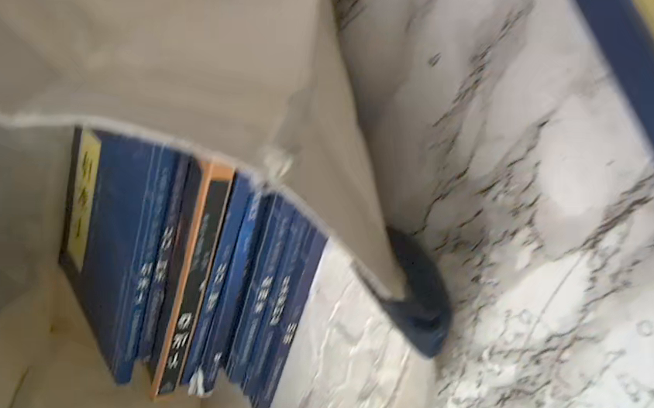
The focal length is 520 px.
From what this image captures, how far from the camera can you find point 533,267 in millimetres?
215

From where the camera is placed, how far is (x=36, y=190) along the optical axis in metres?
0.407

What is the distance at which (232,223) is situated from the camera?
0.306 metres

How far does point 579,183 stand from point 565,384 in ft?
0.258

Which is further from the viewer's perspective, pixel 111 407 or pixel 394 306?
pixel 111 407

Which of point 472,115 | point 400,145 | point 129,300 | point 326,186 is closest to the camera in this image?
point 326,186

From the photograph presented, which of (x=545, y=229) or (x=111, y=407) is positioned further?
(x=111, y=407)

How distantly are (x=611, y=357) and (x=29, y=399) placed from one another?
1.093ft

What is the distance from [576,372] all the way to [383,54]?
0.622ft

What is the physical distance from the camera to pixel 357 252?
0.176m

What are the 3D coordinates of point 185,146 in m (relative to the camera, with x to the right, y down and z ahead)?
(-0.037, -0.015, 0.158)

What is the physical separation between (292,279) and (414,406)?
12.4cm

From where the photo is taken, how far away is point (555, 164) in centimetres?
20.4

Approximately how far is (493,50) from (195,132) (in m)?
0.141

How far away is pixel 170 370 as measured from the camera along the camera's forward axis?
0.344 meters

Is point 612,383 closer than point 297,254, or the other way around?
point 612,383

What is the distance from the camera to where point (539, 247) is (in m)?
0.212

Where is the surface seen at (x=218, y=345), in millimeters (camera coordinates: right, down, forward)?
(-61, 80, 347)

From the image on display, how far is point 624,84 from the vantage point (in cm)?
12.0

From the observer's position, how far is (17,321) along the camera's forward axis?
401mm

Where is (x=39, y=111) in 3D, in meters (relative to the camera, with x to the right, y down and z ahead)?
(-0.073, -0.023, 0.158)

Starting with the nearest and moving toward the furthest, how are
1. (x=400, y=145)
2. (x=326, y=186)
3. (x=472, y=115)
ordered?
1. (x=326, y=186)
2. (x=472, y=115)
3. (x=400, y=145)

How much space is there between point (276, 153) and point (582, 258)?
0.126m
